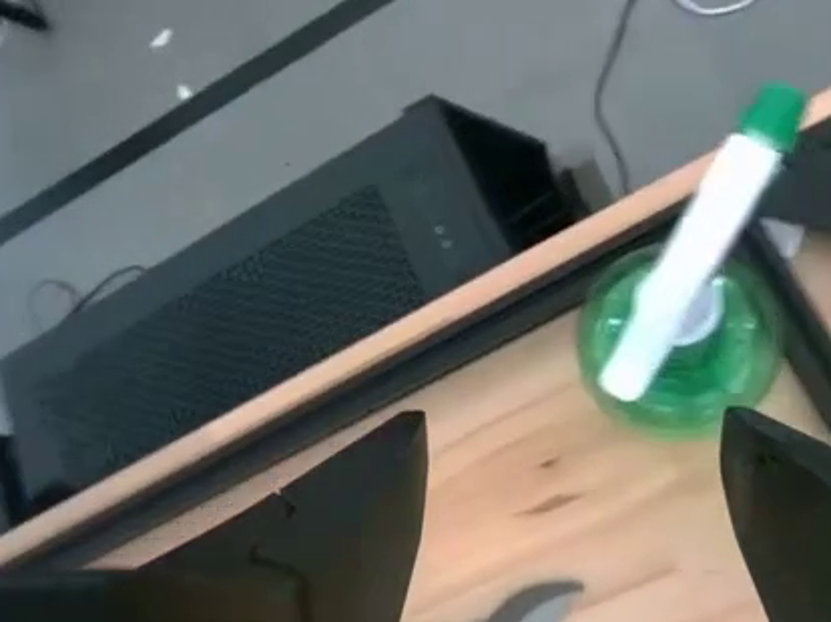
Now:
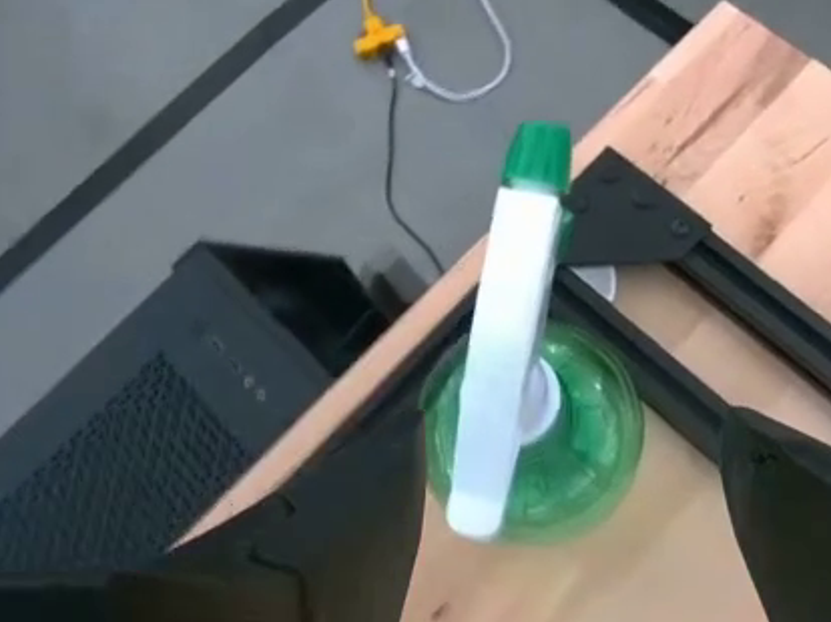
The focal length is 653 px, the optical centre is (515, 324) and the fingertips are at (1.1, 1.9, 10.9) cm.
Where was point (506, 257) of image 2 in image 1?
[717, 190]
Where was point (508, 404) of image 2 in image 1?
[677, 306]
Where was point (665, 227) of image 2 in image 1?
out of view
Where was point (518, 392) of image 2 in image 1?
[686, 304]
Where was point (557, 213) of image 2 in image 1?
[773, 168]
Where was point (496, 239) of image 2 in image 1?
[713, 173]
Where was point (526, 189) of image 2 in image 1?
[755, 140]
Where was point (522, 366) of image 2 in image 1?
[698, 280]
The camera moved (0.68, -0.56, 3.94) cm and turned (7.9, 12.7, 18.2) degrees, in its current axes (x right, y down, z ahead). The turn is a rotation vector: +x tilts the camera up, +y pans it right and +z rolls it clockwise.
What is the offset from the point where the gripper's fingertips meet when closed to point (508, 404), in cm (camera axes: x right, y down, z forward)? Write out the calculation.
In image 1: (677, 306)
Lens distortion: small
With the camera's turn undone = (677, 306) rotated by (-7.9, -12.7, -18.2) degrees = (532, 368)
Shift in y = 368 − 404 = -36 px
Pixels from centre = 368 − 324 = 44 px
Depth = (focal length × move down − pixels from centre × move ahead) / shift = (653 × (-0.56) − 44 × 3.94) / (-36) = (-365.68 − 173.36) / (-36) = -539.04 / (-36) = 15.0 cm
Right of the camera = (x − centre x) × depth / focal length = (508 − 515) × 15.0 / 653 = -0.2 cm
Down from the camera = (y − centre y) × depth / focal length = (404 − 324) × 15.0 / 653 = 1.8 cm
From the fingertips = (right, down, depth) − fingertips = (-0.2, 1.8, 15.0) − (1.1, 1.9, 10.9) = (-1.3, -0.1, 4.1) cm
Between the fingers? no
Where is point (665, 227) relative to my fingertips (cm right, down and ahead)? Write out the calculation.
In image 1: out of view, so can't triangulate
Depth ≈ 28.6 cm
Right of the camera = (x − centre x) × depth / focal length = (665 − 515) × 28.6 / 653 = 6.6 cm
Down from the camera = (y − centre y) × depth / focal length = (227 − 324) × 28.6 / 653 = -4.2 cm
From the fingertips = (right, down, depth) − fingertips = (6.6, -4.2, 28.6) − (1.1, 1.9, 10.9) = (5.5, -6.1, 17.7) cm
Between the fingers? no
